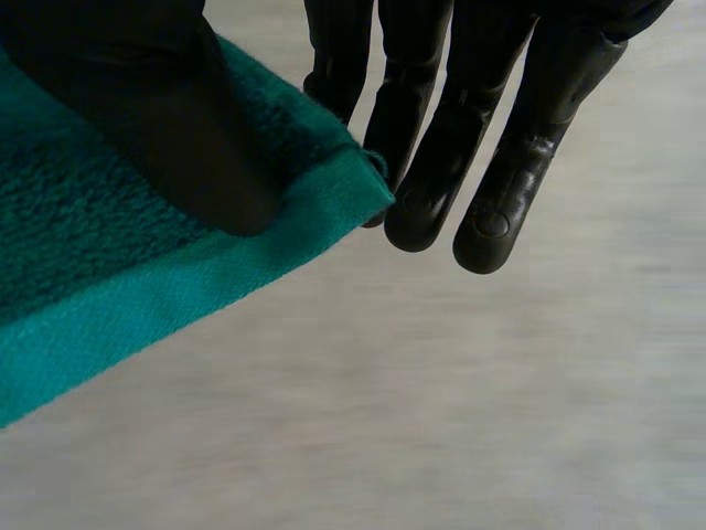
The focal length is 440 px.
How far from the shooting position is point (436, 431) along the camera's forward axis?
0.474 meters

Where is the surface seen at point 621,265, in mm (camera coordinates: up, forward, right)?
(-5, 565, 357)

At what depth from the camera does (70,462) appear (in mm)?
380

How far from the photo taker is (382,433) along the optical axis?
0.458 meters

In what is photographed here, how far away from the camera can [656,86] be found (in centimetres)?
61.0

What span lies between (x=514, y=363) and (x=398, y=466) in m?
0.179

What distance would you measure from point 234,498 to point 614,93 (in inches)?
26.82

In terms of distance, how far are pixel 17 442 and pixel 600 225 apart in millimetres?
674

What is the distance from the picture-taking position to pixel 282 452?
429mm

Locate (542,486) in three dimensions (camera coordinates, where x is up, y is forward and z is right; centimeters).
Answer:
(-26.3, 50.3, 22.6)

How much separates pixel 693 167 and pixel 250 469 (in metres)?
0.707

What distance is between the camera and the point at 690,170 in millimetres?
614

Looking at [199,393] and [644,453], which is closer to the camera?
[199,393]

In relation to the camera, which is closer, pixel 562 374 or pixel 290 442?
pixel 290 442

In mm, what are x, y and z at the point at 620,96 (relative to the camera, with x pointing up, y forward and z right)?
(226, 591, 373)

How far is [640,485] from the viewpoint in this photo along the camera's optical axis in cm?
54.2

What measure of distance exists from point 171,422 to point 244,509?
0.360 feet

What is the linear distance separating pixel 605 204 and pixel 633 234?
0.059m

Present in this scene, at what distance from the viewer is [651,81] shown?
0.609 m

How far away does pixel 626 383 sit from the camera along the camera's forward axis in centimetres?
55.0
